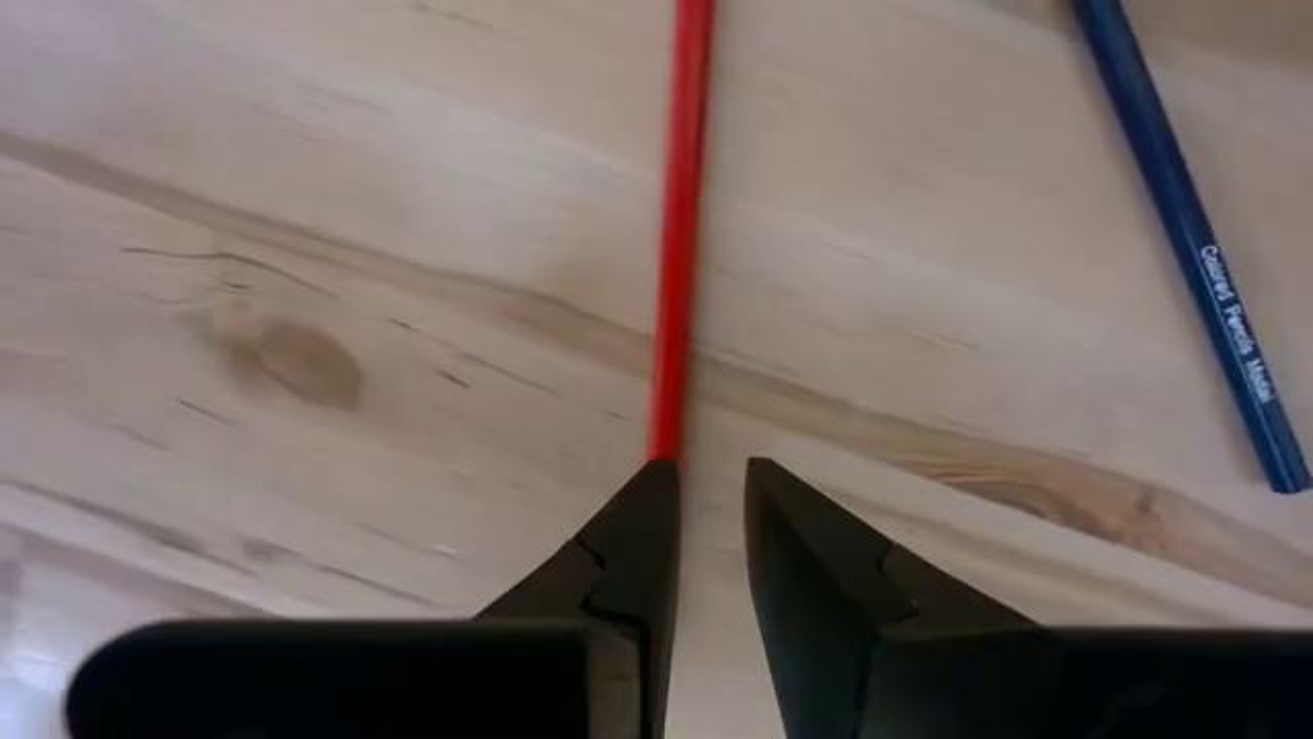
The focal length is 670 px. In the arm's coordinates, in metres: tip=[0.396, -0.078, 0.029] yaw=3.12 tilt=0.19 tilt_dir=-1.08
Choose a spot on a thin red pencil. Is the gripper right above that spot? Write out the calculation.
Thin red pencil: at (667, 389)
Spot straight below the gripper: (724, 428)
Offset right in the picture ≈ -0.013 m
Offset up in the picture ≈ 0.010 m
Picture right, in the arm's axes = (cos(yaw), sin(yaw)) = (cos(3.12), sin(3.12)) = (-1.000, 0.022)
Picture up, in the arm's axes = (-sin(yaw), cos(yaw)) = (-0.022, -1.000)
Move = offset right × picture right + offset up × picture up = -0.013 × (-1.000, 0.022) + 0.010 × (-0.022, -1.000) = (0.013, -0.010) m
Goal = tip + move = (0.396, -0.078) + (0.013, -0.010) = (0.409, -0.088) m
Length of the move = √(0.013² + (-0.010)²) = 0.016 m
Lined up (within 0.02 m)? 0.016 < 0.02, so yes
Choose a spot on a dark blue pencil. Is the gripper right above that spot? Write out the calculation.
Dark blue pencil: at (1182, 218)
Spot straight below the gripper: (724, 428)
Offset right in the picture ≈ 0.090 m
Offset up in the picture ≈ 0.045 m
Picture right, in the arm's axes = (cos(yaw), sin(yaw)) = (cos(3.12), sin(3.12)) = (-1.000, 0.022)
Picture up, in the arm's axes = (-sin(yaw), cos(yaw)) = (-0.022, -1.000)
Move = offset right × picture right + offset up × picture up = 0.090 × (-1.000, 0.022) + 0.045 × (-0.022, -1.000) = (-0.091, -0.043) m
Goal = tip + move = (0.396, -0.078) + (-0.091, -0.043) = (0.305, -0.121) m
Length of the move = √((-0.091)² + (-0.043)²) = 0.101 m
Lined up (within 0.02 m)? 0.101 ≥ 0.02, so no
